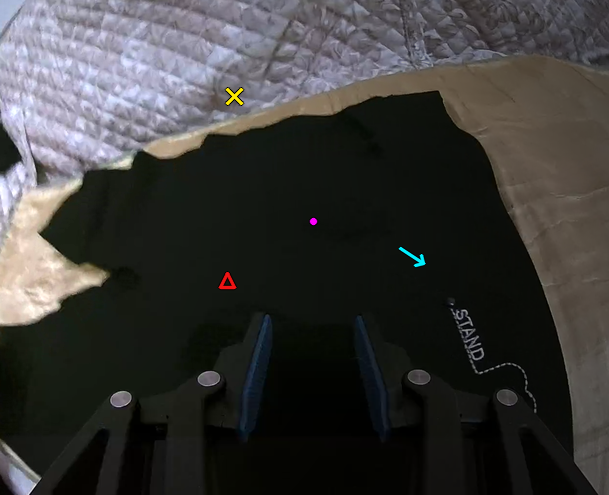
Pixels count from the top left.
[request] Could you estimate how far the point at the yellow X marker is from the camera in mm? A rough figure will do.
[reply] 387 millimetres
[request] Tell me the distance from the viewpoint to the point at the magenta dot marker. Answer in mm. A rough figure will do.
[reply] 194 millimetres
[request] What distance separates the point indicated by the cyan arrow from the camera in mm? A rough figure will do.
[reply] 154 millimetres
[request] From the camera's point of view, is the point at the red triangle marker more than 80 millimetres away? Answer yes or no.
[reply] yes
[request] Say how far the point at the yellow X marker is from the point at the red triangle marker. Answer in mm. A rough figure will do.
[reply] 316 millimetres
